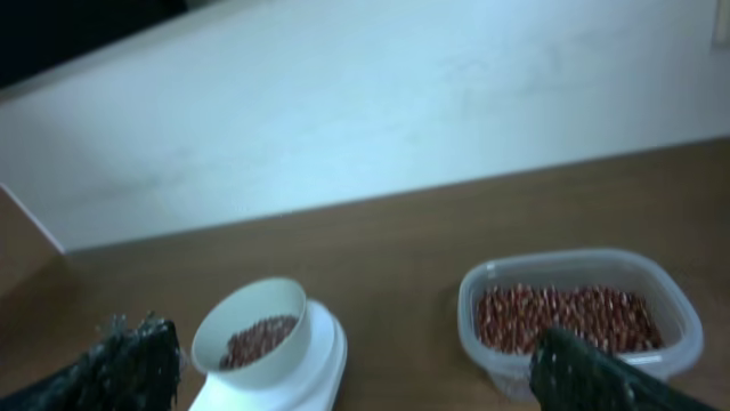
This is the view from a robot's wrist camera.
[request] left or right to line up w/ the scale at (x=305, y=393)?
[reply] left
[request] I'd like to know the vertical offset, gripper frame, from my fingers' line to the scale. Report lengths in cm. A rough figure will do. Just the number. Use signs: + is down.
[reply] 23
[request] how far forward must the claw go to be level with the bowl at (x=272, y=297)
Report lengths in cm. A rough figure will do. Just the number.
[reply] 27
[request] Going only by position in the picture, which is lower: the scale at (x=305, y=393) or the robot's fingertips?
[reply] the scale at (x=305, y=393)
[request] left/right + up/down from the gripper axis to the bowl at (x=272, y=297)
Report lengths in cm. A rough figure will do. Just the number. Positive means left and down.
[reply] [10, 20]
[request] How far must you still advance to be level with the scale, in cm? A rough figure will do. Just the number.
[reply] 17
